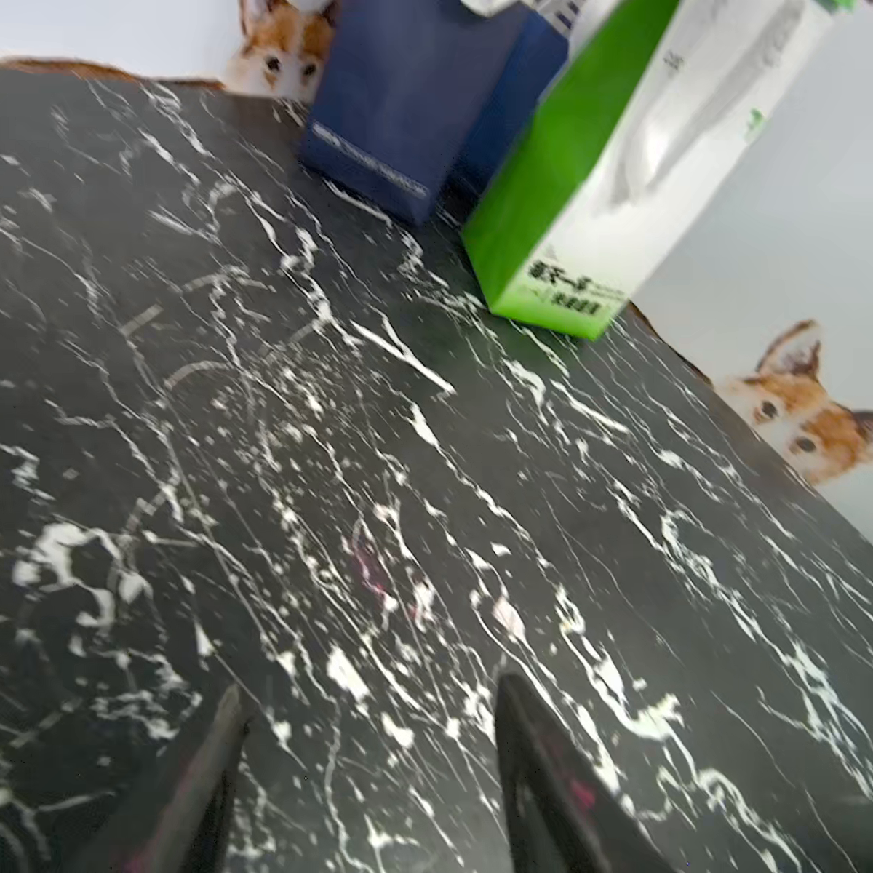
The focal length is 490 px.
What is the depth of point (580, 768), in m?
0.070
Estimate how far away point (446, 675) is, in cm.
20.9
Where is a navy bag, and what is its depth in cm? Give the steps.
Pixel: (415, 65)
Edges: (332, 46), (475, 118)
Span in the image = √((475 − 332)² + (118 − 46)²) = 160 px
Actual span ≈ 11.2 cm
Distance = focal length × actual span / span in the image = 490 × 11.2 / 160 = 34.3 cm
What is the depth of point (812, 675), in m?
0.319
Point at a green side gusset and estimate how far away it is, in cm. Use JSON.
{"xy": [560, 143], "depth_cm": 34.3}
